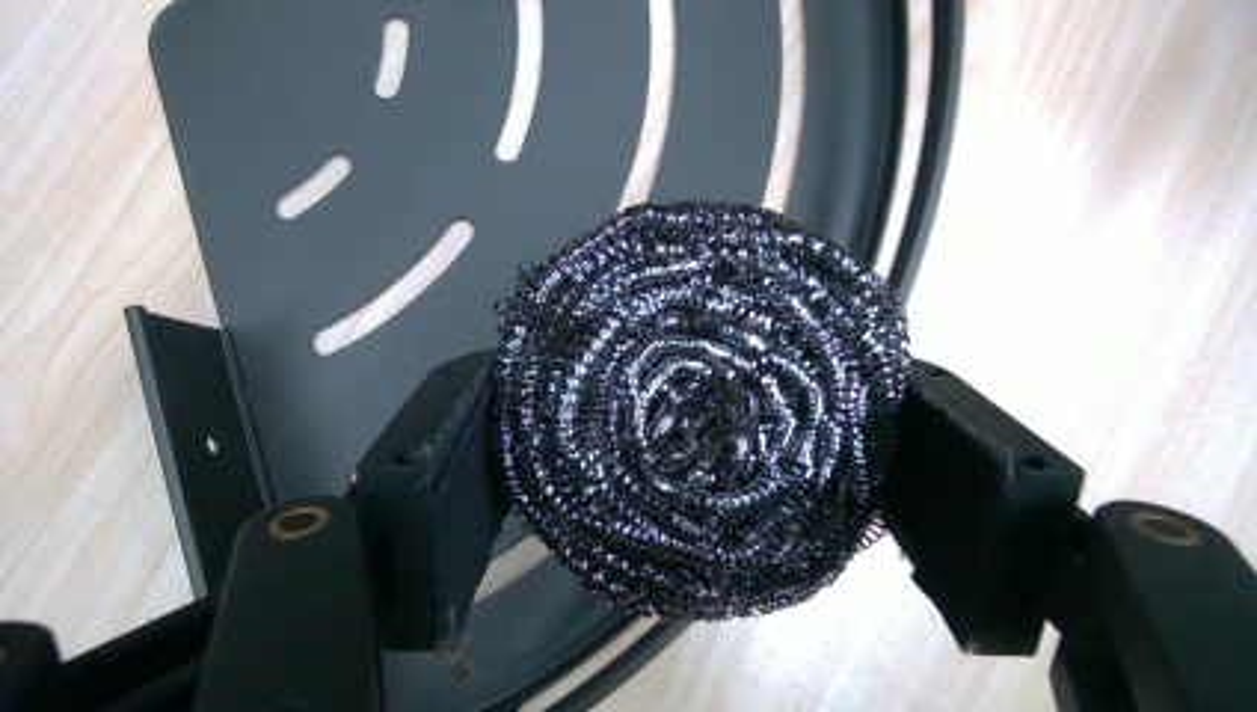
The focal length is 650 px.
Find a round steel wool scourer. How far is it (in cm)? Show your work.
Position in the image: (701, 363)
Edge pixels: (687, 619), (711, 207)
Size in pixels = √((711 − 687)² + (619 − 207)²) = 413 px
Actual size ≈ 4.9 cm
Depth = focal length × actual size / size in pixels = 650 × 4.9 / 413 = 7.7 cm
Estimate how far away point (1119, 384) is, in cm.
19.4
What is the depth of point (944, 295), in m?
0.194
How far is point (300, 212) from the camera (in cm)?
18.8
